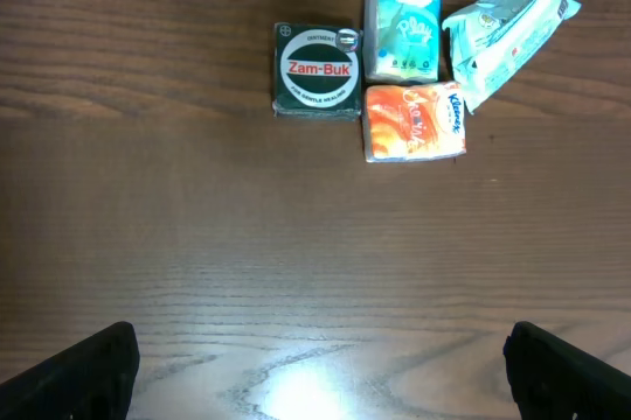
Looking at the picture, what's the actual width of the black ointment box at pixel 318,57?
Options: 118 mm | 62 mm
62 mm

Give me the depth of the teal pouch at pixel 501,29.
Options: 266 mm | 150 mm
266 mm

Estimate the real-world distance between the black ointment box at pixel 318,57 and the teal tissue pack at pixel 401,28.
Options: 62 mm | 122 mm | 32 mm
62 mm

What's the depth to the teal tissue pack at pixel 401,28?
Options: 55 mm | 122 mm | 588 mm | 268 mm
268 mm

